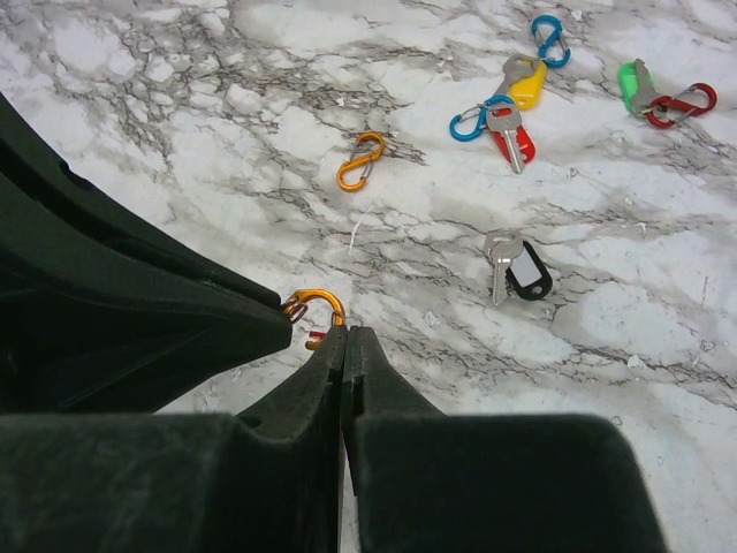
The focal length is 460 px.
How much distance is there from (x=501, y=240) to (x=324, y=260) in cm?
12.1

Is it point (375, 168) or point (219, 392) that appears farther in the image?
point (375, 168)

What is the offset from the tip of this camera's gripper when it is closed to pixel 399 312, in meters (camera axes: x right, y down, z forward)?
(0.025, 0.004, 0.146)

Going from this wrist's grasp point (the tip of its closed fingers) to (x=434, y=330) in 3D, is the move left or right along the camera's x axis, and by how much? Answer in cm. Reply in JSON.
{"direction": "right", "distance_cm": 4.7}

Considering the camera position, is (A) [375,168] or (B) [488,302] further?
(A) [375,168]

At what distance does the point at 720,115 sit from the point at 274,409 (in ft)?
1.25

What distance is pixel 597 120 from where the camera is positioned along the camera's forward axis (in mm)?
327

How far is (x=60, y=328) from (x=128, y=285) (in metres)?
0.02

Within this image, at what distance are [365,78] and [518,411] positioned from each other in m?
0.28

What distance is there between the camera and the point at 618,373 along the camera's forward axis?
265mm

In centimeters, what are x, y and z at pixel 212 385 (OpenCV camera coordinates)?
(-10.3, 6.9, 29.4)

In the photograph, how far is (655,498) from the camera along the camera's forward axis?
24.1cm

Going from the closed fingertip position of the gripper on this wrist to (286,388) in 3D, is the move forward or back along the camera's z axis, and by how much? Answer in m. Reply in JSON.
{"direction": "back", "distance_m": 0.057}

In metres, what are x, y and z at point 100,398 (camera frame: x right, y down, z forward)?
(-0.076, 0.034, 0.127)

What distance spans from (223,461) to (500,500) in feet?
0.06

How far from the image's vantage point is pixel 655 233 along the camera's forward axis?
292 mm

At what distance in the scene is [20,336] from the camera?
10.2cm

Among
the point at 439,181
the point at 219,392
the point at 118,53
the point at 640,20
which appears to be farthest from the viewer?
the point at 118,53

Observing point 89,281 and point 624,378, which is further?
point 624,378

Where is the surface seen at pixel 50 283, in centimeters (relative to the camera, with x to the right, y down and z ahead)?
(-6.0, 0.1, 8.4)

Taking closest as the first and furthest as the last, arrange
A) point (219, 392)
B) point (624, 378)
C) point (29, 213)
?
point (29, 213) < point (624, 378) < point (219, 392)

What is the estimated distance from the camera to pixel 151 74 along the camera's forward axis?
40.1 centimetres

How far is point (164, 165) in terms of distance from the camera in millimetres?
363

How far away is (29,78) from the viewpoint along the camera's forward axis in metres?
0.42

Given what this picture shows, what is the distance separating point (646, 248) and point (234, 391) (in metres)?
0.28

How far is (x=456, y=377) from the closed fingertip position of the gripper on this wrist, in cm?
14.6

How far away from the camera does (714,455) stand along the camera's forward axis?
9.62 inches
